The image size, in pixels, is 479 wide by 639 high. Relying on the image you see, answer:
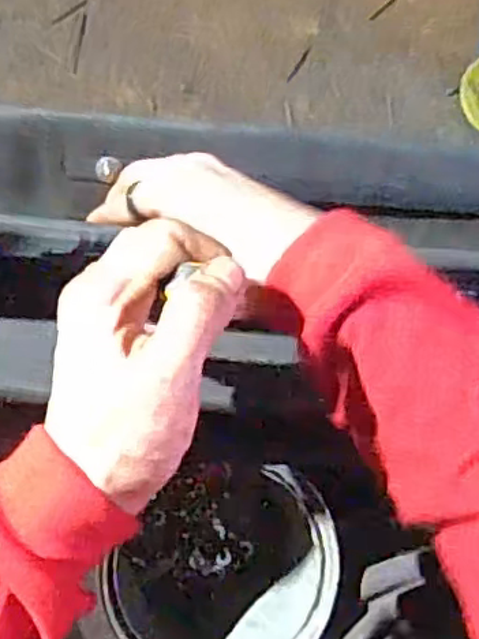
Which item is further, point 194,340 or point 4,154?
point 4,154

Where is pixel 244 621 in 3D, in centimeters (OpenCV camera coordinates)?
(0.4, 23.7, 60.6)

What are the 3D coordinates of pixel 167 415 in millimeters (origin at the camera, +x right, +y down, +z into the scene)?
(-25, 33, 259)

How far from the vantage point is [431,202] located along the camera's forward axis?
474 mm

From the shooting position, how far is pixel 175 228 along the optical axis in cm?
29.7

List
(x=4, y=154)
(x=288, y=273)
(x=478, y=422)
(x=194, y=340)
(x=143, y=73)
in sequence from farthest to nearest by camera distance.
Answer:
(x=143, y=73), (x=4, y=154), (x=288, y=273), (x=478, y=422), (x=194, y=340)

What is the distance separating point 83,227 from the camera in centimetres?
38.7

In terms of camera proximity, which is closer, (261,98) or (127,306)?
(127,306)

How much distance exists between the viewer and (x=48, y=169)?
0.443 m

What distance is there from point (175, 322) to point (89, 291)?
0.044 m

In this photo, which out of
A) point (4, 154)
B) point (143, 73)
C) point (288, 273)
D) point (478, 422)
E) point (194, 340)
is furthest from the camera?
point (143, 73)

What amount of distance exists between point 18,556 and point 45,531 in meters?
0.012

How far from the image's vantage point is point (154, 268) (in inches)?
11.28

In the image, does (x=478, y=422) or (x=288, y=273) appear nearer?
(x=478, y=422)

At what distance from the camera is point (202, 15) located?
2.534 feet

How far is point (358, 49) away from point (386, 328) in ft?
1.829

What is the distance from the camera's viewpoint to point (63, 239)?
1.272ft

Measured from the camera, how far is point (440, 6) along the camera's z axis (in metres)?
0.812

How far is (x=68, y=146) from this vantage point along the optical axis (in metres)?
0.439

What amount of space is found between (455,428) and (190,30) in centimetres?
59.1

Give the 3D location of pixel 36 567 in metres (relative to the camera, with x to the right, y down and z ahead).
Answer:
(-0.071, 0.086, 0.264)

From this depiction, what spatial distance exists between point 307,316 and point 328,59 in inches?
21.01

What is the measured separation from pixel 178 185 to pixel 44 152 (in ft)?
0.366
